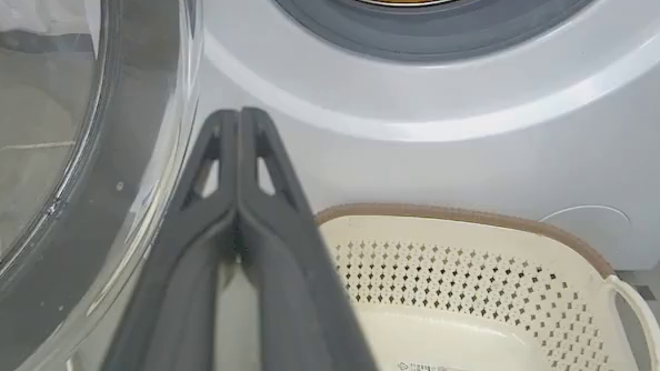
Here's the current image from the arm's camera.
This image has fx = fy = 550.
From the camera, how far is the point at [342, 78]? I need it in mm. A rough figure will do. Number only. Answer: 515
How far apart, point to point, are the point at [342, 78] and the point at [475, 301]? I need it in mm. A rough figure will do. Number only. Answer: 315
Estimate the distance between the camera and the point at [415, 349]. I need it in mm. A rough figure will do. Number only. Answer: 661
